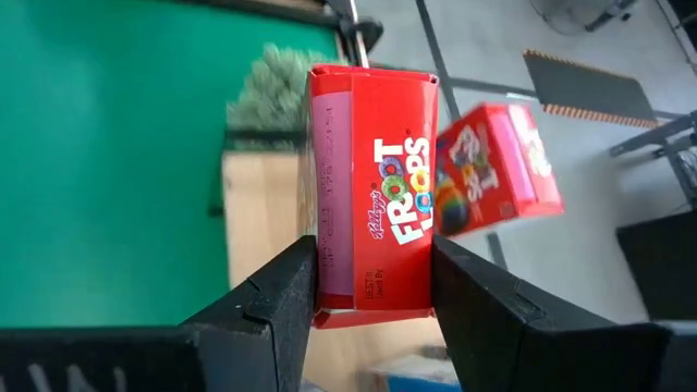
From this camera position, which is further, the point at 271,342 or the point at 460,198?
the point at 460,198

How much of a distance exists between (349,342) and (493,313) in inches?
8.01

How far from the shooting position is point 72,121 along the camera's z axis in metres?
0.358

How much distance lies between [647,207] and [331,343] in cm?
288.6

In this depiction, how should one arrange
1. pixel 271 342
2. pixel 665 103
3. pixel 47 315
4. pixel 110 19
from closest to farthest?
pixel 271 342, pixel 47 315, pixel 110 19, pixel 665 103

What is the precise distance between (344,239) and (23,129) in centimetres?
40.4

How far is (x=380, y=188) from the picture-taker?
95 millimetres

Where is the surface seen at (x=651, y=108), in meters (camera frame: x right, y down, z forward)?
(2.266, -0.650, 2.623)

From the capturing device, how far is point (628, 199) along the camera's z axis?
2.267m

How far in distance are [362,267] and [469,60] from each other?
6.674 feet

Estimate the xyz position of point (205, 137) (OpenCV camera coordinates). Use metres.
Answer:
(-0.166, -0.067, 0.411)

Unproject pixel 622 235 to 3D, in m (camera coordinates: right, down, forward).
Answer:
(1.620, 0.238, 2.077)

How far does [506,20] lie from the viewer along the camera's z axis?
7.166 feet

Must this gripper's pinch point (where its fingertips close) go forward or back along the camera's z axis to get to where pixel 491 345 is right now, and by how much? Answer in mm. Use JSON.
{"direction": "back", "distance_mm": 39}

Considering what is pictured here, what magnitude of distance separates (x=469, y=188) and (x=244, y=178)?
0.519 feet

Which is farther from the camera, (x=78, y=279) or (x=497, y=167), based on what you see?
(x=78, y=279)

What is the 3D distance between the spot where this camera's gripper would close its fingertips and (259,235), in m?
0.161

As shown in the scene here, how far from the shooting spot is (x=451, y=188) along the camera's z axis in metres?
0.241

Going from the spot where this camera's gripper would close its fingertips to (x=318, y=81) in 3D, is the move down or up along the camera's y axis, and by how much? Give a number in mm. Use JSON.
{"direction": "up", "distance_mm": 50}

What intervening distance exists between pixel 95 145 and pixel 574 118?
263.6 centimetres

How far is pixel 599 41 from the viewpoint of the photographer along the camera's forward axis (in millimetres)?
2639

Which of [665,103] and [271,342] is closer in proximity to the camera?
[271,342]

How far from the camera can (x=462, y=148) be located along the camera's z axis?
0.230 meters

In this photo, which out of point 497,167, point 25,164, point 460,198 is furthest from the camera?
point 25,164

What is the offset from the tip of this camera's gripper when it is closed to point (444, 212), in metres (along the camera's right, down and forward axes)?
(0.057, -0.006, 0.138)

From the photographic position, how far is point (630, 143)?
2364 millimetres

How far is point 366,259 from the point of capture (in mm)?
92
